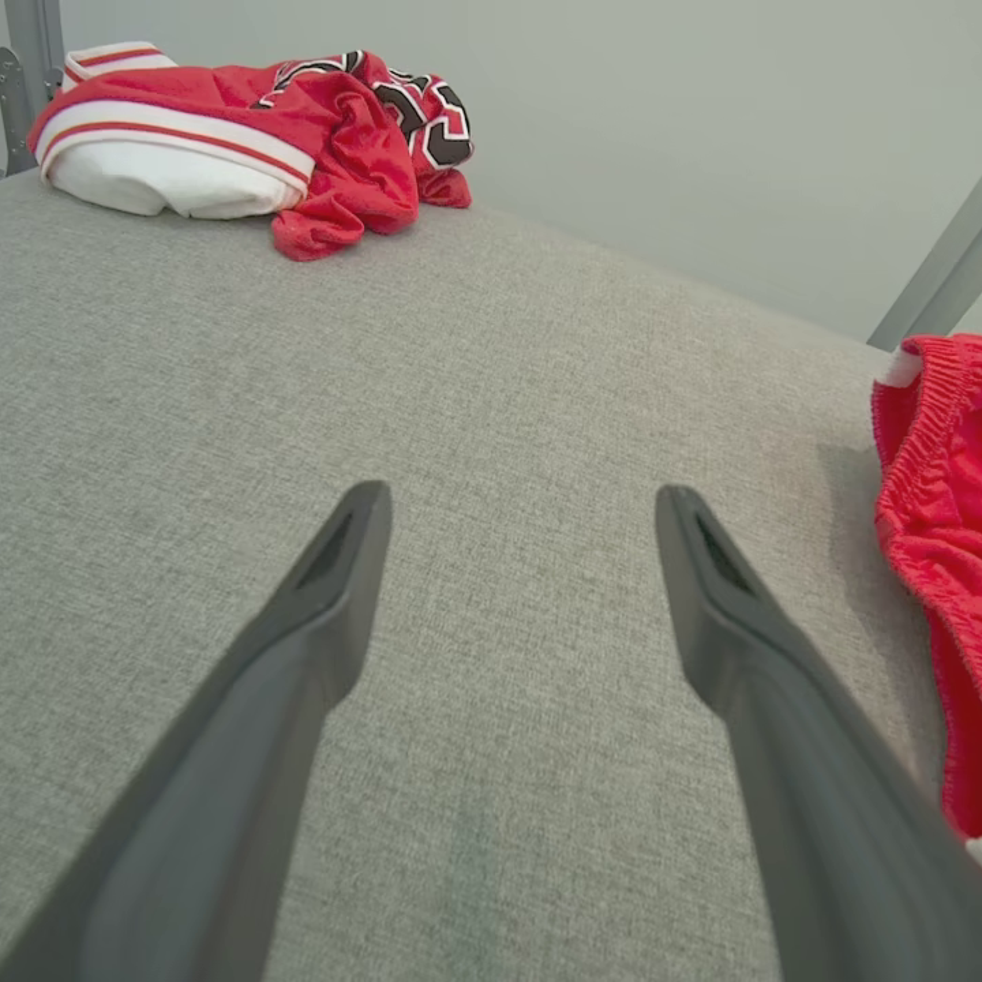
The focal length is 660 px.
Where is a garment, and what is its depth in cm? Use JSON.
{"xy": [322, 141], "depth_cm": 33.5}
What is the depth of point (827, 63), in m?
0.58
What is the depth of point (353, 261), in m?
0.32
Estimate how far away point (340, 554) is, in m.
0.09
